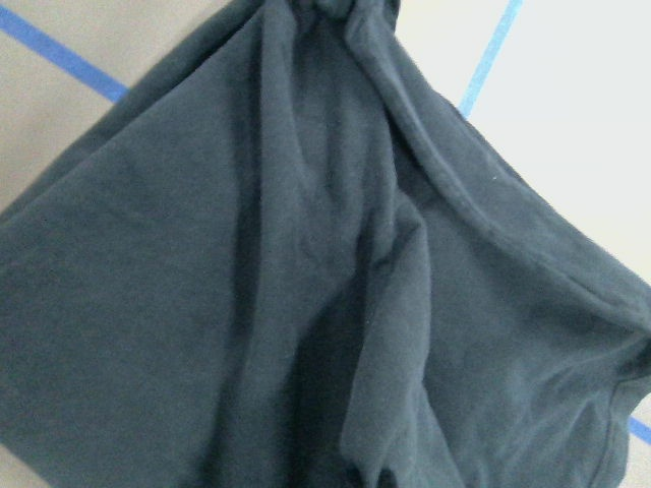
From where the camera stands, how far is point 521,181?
316 millimetres

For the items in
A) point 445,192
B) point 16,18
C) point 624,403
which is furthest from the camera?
point 624,403

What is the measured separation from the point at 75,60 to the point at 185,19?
57 mm

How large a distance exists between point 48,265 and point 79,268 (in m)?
0.013

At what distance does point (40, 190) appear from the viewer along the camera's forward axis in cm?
21.1

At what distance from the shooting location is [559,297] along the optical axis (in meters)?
0.303

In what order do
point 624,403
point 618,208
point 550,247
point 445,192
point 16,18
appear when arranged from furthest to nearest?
point 618,208 > point 624,403 > point 550,247 > point 445,192 > point 16,18

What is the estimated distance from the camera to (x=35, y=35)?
219mm

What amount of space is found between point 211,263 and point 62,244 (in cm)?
6.6

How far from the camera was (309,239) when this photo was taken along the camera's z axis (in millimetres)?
240

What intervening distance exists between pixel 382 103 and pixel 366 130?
21 mm

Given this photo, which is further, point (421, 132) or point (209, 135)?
point (421, 132)

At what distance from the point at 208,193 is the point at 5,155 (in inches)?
3.47

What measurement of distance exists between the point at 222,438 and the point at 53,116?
0.170 metres

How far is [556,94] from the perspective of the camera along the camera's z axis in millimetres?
338

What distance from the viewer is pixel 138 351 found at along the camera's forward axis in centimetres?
21.7

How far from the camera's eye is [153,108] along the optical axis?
0.229 m

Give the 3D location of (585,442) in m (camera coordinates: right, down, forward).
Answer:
(0.173, 0.134, 0.314)

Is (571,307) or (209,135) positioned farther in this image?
(571,307)

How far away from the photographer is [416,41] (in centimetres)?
29.5

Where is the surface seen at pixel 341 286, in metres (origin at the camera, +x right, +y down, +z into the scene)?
(0.007, 0.023, 0.243)

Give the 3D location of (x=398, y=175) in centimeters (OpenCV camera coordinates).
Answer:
(4.1, -3.8, 26.8)

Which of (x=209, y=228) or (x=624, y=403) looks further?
(x=624, y=403)
